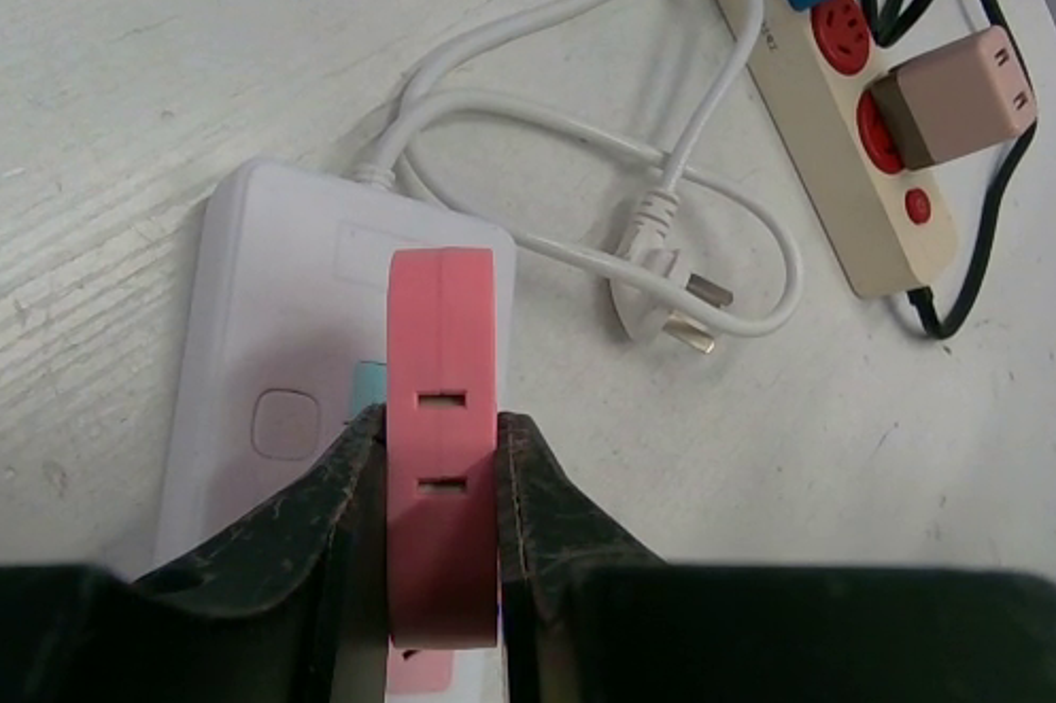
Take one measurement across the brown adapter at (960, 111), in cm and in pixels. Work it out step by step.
Real size ≈ 4.1 cm
Opposite edges: (936, 52), (977, 150)
Size in the image = √((977 - 936)² + (150 - 52)²) = 106 px
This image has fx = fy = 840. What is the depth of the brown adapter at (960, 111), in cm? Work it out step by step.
Depth = focal length · real size / size in the image = 840 · 4.1 / 106 = 32.5 cm
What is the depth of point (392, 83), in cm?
24.8
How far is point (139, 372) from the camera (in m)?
0.198
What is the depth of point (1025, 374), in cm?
44.6
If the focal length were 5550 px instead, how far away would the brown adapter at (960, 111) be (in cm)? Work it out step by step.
Depth = focal length · real size / size in the image = 5550 · 4.1 / 106 = 214.7 cm
